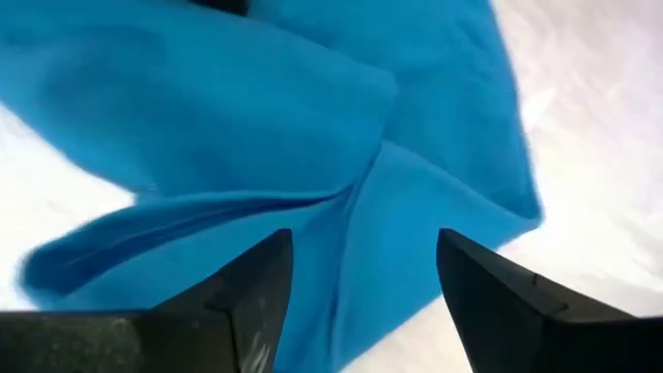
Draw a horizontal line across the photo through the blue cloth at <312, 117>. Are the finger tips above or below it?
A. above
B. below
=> B.
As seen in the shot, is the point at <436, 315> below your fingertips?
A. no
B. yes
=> B.
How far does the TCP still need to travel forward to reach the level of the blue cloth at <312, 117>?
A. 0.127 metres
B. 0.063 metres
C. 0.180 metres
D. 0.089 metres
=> B.
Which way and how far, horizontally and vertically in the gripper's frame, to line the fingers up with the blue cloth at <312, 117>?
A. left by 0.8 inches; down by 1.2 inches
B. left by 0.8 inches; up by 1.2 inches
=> B.
